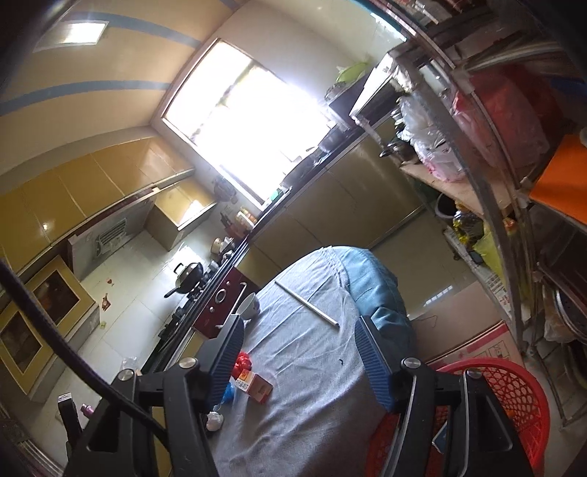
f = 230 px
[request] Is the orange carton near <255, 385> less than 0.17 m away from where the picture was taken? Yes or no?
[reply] no
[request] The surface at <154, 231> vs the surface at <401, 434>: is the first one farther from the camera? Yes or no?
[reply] yes
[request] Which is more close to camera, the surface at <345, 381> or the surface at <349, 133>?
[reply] the surface at <345, 381>
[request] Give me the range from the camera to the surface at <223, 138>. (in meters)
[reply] roughly 2.06 m
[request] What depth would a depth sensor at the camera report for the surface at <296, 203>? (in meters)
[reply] roughly 1.65 m
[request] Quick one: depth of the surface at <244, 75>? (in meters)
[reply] roughly 1.65 m
